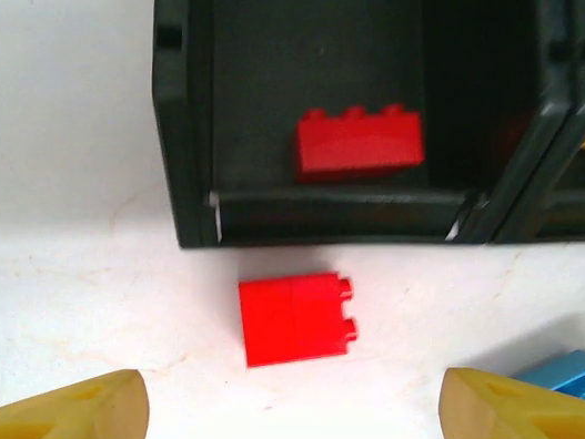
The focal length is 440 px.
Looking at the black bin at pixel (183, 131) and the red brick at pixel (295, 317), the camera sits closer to the black bin.
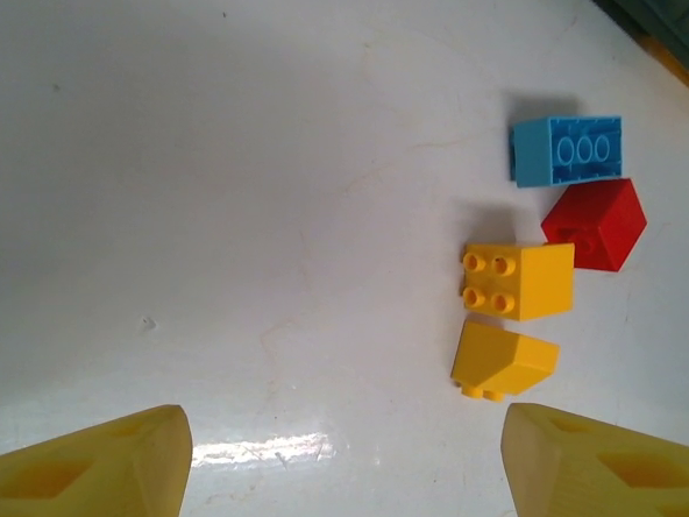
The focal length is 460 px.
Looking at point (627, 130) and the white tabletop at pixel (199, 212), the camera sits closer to the white tabletop at pixel (199, 212).
